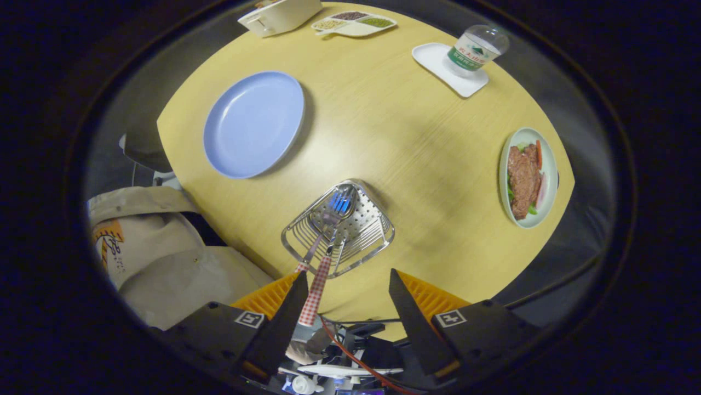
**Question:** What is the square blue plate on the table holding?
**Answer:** The blue plate is round rather than square, and it is empty.

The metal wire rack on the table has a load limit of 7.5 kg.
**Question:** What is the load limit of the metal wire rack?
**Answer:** The metal wire rack has a load limit of 7.5 kg.

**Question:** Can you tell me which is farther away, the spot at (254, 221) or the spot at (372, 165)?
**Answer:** The spot at (254, 221)

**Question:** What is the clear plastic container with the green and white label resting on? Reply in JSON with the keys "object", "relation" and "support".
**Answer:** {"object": "clear plastic container", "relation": "on", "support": "white tray"}

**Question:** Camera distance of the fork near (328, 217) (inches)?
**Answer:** 10.1 inches

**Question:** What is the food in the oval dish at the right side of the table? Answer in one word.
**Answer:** Meat

